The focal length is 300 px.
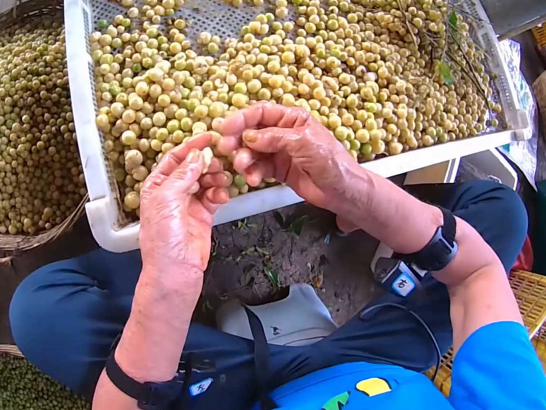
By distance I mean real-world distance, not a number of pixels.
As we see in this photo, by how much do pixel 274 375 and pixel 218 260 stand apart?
376 mm

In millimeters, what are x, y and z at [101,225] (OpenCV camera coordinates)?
(-178, 21, 278)

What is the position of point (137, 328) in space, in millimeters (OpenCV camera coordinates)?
(-108, 101, 212)

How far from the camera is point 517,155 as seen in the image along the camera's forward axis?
100.4cm

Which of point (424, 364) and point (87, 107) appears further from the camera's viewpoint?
point (424, 364)

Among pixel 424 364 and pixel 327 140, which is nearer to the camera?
pixel 327 140

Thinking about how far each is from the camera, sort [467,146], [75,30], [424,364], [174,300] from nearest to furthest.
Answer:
[174,300] < [75,30] < [424,364] < [467,146]

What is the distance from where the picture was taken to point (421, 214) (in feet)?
0.85

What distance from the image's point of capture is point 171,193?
0.730 ft

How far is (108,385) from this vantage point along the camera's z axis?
20.9 centimetres

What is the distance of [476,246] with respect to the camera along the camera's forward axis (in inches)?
10.47

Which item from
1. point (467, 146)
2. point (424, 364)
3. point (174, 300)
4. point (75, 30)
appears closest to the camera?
point (174, 300)

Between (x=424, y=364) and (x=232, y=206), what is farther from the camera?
(x=424, y=364)

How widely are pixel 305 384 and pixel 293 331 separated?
0.20 m

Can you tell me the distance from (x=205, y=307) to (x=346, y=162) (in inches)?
23.02

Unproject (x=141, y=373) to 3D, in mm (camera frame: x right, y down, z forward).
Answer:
(-109, 145, 210)

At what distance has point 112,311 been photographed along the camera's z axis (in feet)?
0.83

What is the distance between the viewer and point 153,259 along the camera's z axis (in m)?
0.21

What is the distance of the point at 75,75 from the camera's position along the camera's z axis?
0.933ft

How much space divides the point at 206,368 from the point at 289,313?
0.33 metres

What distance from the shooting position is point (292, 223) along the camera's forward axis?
724mm

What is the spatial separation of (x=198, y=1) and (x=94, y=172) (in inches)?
11.20

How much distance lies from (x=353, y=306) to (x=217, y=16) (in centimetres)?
74.6
